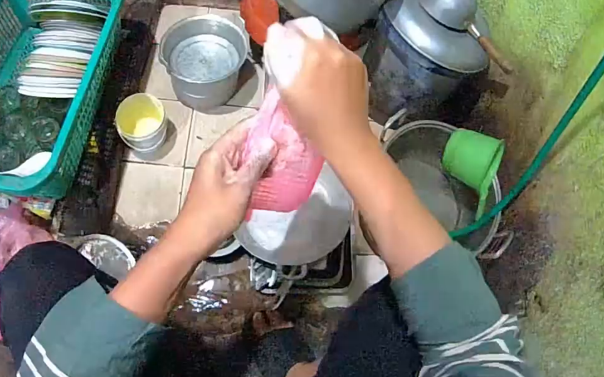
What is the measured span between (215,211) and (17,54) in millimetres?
980

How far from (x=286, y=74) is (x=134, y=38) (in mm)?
886

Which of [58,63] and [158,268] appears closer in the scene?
[158,268]

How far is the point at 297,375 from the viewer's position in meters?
0.691

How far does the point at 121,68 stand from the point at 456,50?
0.868 metres

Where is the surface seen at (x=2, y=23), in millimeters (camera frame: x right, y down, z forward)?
(-808, -430, 749)

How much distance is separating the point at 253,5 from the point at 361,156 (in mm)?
792

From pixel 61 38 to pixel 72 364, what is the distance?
80.1cm

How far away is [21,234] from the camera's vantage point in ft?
2.308

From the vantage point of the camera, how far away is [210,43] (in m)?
0.969

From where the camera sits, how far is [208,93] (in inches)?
40.05

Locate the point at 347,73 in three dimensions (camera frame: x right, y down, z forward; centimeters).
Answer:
(4.1, -10.0, 33.0)

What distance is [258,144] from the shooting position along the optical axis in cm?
36.4

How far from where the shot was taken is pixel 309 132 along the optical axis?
0.353 m

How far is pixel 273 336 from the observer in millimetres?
775

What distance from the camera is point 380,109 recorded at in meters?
1.066

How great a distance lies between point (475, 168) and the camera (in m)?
0.869

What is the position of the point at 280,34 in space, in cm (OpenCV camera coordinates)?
(-1.7, -13.8, 33.1)

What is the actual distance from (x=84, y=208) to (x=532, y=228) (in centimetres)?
106.0
